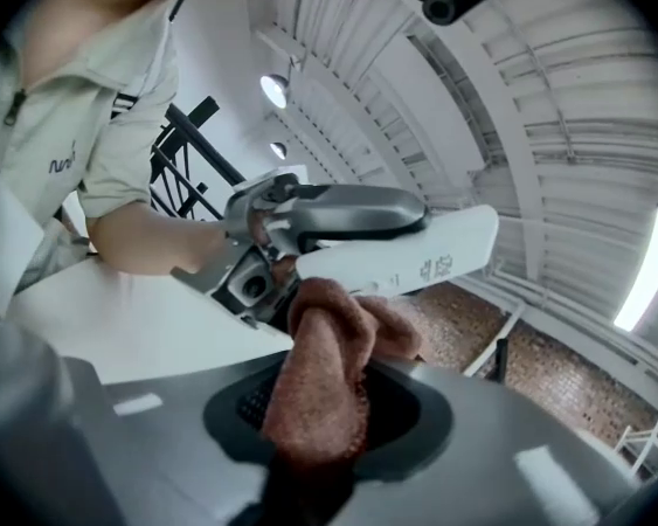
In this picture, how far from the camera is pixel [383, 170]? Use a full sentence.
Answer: Looking through the camera, pixel [383, 170] is about 326.7 cm away.
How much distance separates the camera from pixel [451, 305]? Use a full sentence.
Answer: The depth of pixel [451, 305] is 272.4 cm.
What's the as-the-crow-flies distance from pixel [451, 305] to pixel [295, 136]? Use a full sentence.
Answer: From pixel [451, 305] to pixel [295, 136] it is 624.3 cm.
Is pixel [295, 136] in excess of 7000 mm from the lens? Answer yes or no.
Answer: no
